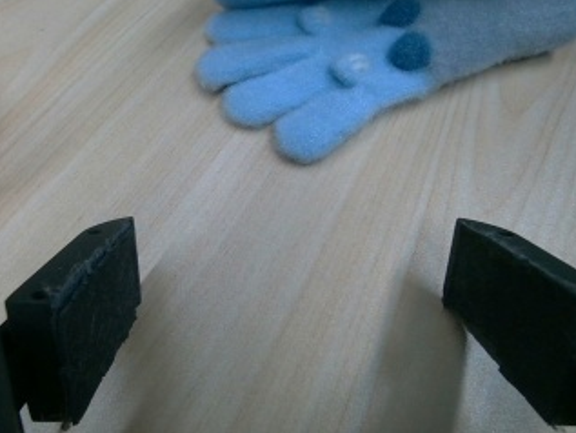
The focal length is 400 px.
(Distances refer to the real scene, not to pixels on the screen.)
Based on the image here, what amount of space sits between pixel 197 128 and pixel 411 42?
0.257 ft

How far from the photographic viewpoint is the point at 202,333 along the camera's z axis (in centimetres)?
9.9

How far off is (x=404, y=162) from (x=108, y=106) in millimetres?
101

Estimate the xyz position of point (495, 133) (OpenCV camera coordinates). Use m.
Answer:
(0.069, -0.028, 0.137)

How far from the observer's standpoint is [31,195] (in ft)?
0.37

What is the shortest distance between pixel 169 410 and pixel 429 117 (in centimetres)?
12.0

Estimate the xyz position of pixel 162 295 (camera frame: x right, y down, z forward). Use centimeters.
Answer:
(-3.3, 2.1, 10.2)

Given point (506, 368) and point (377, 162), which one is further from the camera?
point (377, 162)

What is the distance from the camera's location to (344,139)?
130 mm

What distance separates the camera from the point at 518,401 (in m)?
0.10

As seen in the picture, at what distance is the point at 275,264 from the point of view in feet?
0.36

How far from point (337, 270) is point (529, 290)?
4.9cm

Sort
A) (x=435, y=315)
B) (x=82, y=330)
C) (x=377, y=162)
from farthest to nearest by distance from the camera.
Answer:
1. (x=377, y=162)
2. (x=435, y=315)
3. (x=82, y=330)

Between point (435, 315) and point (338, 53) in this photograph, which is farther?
point (338, 53)

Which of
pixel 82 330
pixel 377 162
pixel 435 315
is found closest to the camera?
pixel 82 330

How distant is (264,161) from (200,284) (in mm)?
44

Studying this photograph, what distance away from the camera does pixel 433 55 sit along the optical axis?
139 millimetres

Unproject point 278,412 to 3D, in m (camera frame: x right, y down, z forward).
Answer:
(-0.002, 0.046, 0.092)

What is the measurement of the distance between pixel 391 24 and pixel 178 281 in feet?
0.37

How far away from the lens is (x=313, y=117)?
128 millimetres

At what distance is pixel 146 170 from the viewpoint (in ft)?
0.39

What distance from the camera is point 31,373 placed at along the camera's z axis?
0.06m

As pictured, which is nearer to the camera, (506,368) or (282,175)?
(506,368)
